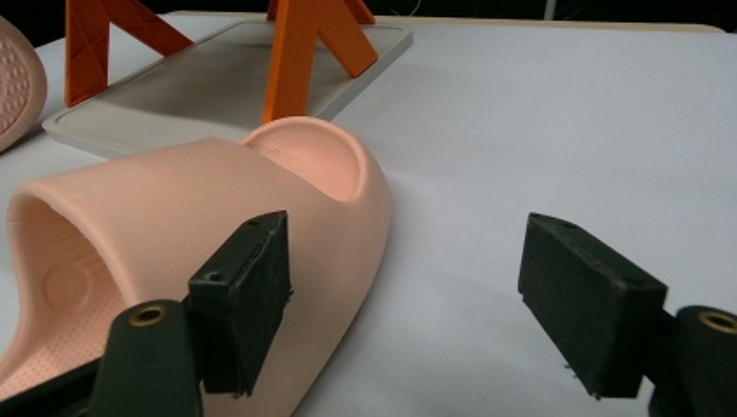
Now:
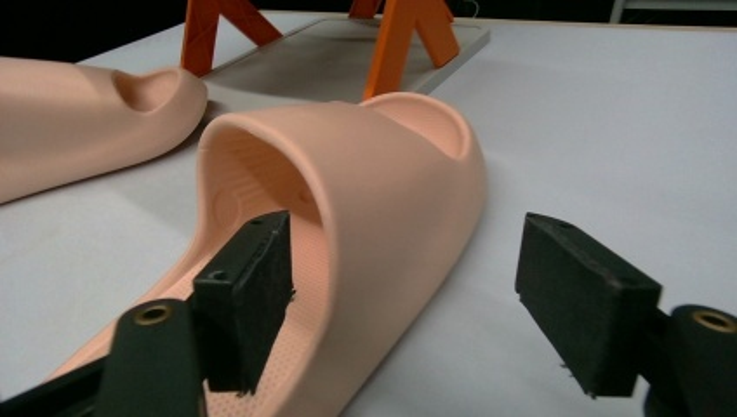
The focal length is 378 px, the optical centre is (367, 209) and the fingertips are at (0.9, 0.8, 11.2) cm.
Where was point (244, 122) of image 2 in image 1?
[45, 193]
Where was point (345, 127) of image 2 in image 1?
[193, 186]
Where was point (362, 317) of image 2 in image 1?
out of view
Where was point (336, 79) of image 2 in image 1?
[246, 94]
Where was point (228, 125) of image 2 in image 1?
[31, 196]
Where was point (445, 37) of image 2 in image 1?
[358, 44]
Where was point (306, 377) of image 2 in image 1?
out of view
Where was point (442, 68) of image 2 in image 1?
[358, 78]
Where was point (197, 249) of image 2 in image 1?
[22, 344]
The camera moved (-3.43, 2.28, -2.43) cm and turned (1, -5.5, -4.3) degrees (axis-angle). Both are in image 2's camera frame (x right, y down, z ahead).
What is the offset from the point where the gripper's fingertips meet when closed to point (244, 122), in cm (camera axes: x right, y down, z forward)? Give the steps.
Same point in image 1: (45, 193)
Lens distortion: small
Without the rotation = (45, 193) rotated by (-1, 5.5, 4.3) degrees = (105, 179)
Parallax in x = 105 − 244 = -139 px
Pixels from centre = 105 − 367 = -262 px
Depth = (focal length × move right − pixels from centre × move ahead) / parallax = (378 × (-3.43) − (-262) × (-2.43)) / (-139) = (-1296.54 − 636.66) / (-139) = -1933.2 / (-139) = 13.9 cm
Right of the camera = (x − centre x) × depth / focal length = (244 − 367) × 13.9 / 378 = -4.5 cm
Down from the camera = (y − centre y) × depth / focal length = (122 − 209) × 13.9 / 378 = -3.2 cm
Offset = (right, down, depth) − fingertips = (-4.5, -3.2, 13.9) − (0.9, 0.8, 11.2) = (-5.4, -4.0, 2.7) cm
Would closing now pinch that exact spot? no
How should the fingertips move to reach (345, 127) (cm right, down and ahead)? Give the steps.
Same point in image 1: (193, 186)
Lens distortion: small
Without the rotation = (193, 186) rotated by (-1, 5.5, 4.3) degrees = (237, 182)
Parallax in x = 237 − 345 = -108 px
Pixels from centre = 237 − 367 = -130 px
Depth = (focal length × move right − pixels from centre × move ahead) / parallax = (378 × (-3.43) − (-130) × (-2.43)) / (-108) = (-1296.54 − 315.9) / (-108) = -1612.44 / (-108) = 14.9 cm
Right of the camera = (x − centre x) × depth / focal length = (345 − 367) × 14.9 / 378 = -0.9 cm
Down from the camera = (y − centre y) × depth / focal length = (127 − 209) × 14.9 / 378 = -3.2 cm
Offset = (right, down, depth) − fingertips = (-0.9, -3.2, 14.9) − (0.9, 0.8, 11.2) = (-1.8, -4.0, 3.7) cm
Would closing now pinch that exact spot? no
